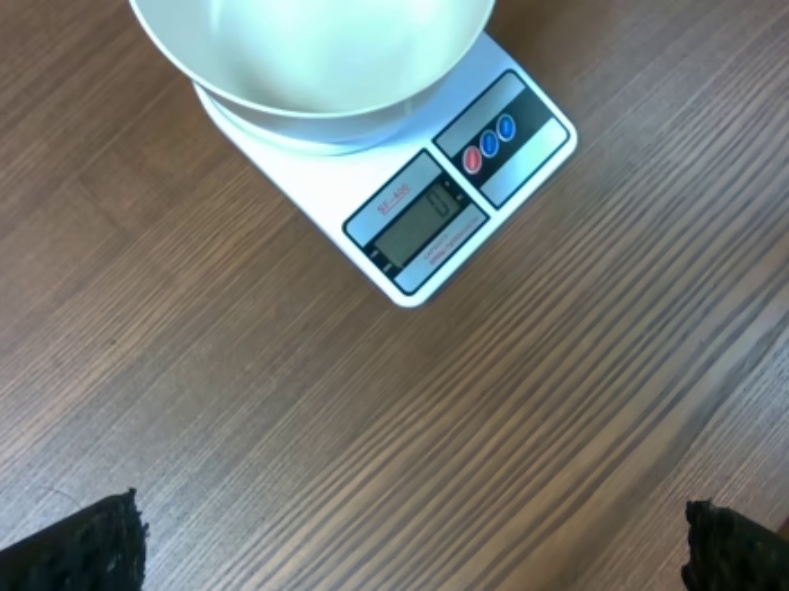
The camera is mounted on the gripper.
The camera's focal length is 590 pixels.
fingertip-to-white scale near (412, 198) lateral offset: Left 0.01 metres.
